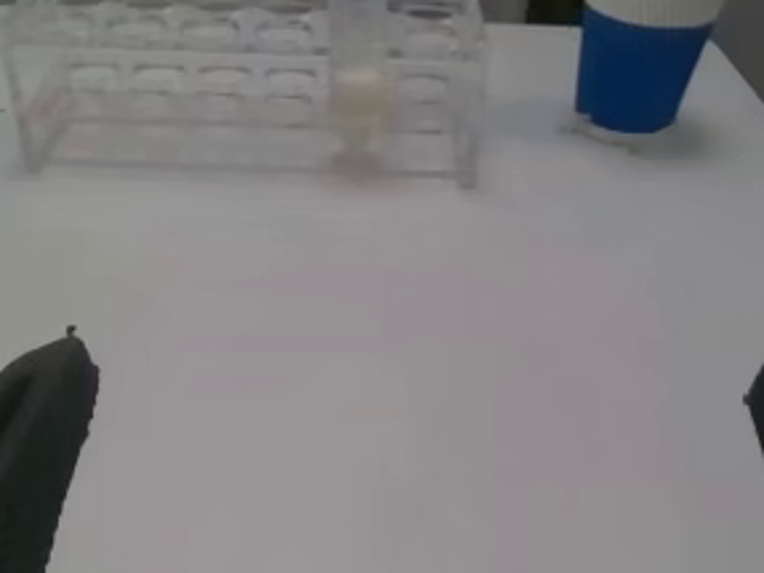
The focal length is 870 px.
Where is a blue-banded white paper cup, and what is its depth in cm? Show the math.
Position in the image: (650, 17)
Opposite edges: (584, 36), (704, 47)
Span in the image = sqrt((704 - 584)**2 + (47 - 36)**2) = 121 px
Real span ~ 6.3 cm
Depth = focal length * real span / span in the image = 870 * 6.3 / 121 = 45.3 cm
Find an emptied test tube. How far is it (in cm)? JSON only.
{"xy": [347, 107], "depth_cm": 43.8}
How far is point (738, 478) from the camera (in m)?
0.31
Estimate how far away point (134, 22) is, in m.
0.45
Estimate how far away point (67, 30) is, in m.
0.43
